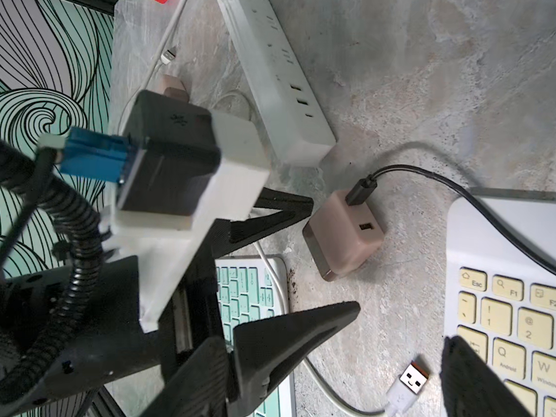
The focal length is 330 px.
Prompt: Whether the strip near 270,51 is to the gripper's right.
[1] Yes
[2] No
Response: 2

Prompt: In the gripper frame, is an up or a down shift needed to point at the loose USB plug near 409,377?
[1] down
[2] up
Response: 1

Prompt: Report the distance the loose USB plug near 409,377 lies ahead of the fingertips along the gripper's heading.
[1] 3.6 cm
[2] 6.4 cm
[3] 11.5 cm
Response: 2

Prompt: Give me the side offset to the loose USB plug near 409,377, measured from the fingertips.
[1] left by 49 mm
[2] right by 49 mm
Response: 2

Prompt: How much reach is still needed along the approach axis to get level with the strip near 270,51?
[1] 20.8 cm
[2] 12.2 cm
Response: 1

